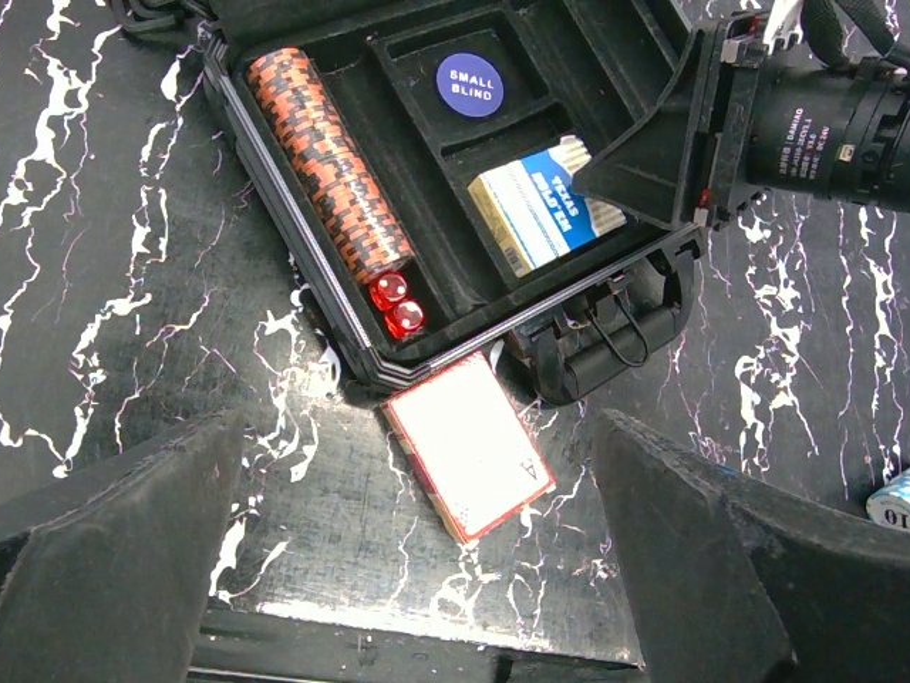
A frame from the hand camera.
Estimate how far the red card box located at (468, 444) sits to the left or right of the gripper tips. Use mm.

right by 27 millimetres

Depth to the red card box located at (468, 444), please. Use mm.

about 348 millimetres

